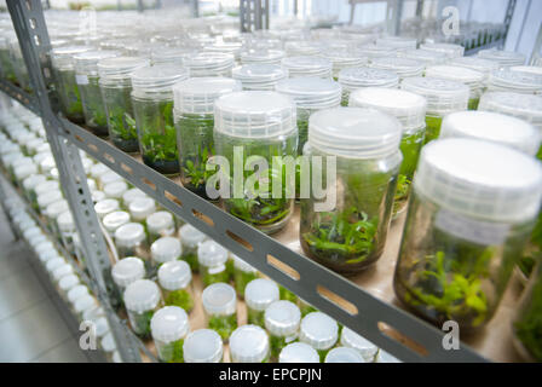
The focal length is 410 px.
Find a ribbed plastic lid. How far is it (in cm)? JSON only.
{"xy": [355, 132], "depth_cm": 29.0}
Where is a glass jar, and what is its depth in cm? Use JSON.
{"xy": [357, 185], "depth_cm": 31.5}
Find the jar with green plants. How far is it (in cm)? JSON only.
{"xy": [156, 115], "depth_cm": 46.6}
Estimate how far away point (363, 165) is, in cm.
30.2
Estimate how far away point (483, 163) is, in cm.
24.5
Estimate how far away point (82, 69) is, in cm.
57.0
